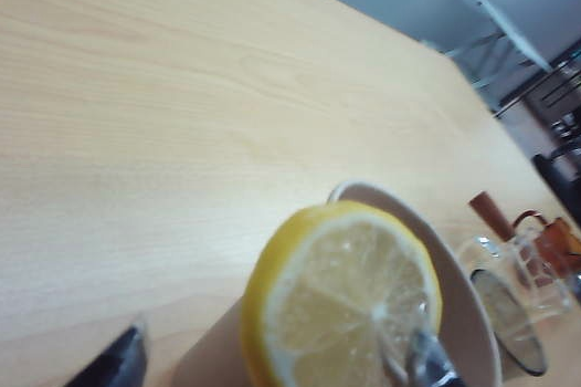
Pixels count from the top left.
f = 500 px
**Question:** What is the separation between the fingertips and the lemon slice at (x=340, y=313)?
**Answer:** 2.1 centimeters

